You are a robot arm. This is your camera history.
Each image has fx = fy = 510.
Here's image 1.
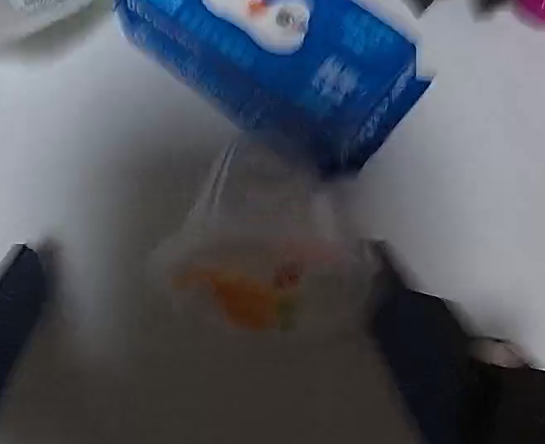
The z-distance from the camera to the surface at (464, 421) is 0.075m.
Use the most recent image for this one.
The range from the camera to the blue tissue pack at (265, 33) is 0.120m.
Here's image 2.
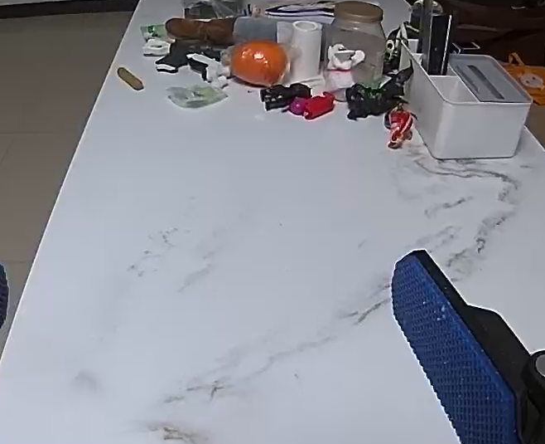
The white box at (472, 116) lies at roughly 0.726m from the camera.
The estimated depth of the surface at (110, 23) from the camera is 3.096m.
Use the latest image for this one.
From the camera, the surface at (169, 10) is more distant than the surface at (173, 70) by 0.272m.
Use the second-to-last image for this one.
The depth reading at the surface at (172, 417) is 0.113m.
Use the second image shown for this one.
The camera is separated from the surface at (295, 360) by 0.501m.
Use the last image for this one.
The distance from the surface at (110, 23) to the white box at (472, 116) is 2.980m.
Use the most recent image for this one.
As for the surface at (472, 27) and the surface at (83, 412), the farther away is the surface at (472, 27).
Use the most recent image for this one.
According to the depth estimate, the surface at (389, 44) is 0.941m from the camera.
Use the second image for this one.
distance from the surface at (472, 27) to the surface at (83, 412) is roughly 2.110m
